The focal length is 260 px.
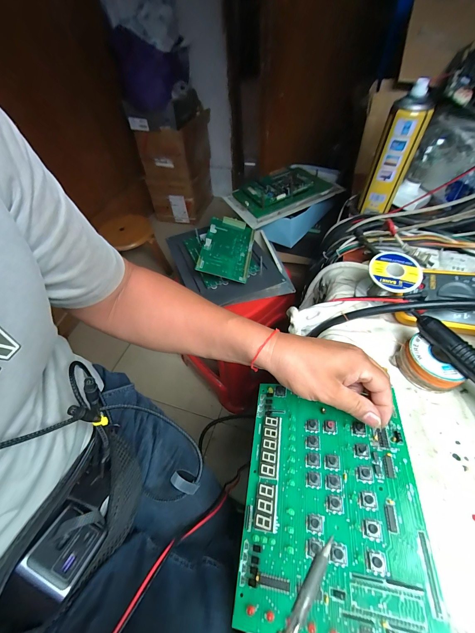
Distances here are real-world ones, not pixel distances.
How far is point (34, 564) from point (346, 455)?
0.943 feet

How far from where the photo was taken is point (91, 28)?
98.3 centimetres

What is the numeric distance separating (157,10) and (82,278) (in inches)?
53.47

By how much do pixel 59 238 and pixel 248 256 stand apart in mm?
476

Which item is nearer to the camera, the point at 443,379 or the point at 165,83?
the point at 443,379

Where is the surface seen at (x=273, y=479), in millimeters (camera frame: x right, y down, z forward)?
(37, 170, 273)

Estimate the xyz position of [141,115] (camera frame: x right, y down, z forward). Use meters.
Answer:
(-0.436, -0.910, 1.189)

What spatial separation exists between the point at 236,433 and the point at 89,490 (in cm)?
68.8

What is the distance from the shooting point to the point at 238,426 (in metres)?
0.921

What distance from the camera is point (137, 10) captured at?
0.976 metres

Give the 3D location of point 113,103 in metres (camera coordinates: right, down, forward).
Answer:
(-0.554, -0.954, 1.172)

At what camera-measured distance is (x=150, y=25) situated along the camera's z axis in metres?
0.991

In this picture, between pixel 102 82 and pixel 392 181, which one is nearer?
pixel 392 181

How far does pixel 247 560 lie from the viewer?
240 mm

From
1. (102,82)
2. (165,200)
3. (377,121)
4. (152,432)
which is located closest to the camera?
(152,432)

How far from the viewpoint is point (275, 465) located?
0.279 meters

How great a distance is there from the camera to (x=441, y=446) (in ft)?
0.908

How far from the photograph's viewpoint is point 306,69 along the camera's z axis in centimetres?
80.3

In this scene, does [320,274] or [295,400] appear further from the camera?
[320,274]

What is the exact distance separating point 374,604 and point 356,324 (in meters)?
0.279

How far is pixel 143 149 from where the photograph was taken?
1.327 meters

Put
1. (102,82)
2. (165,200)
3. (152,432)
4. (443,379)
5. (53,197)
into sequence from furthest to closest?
(165,200), (102,82), (152,432), (443,379), (53,197)

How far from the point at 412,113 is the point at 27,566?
0.722 meters
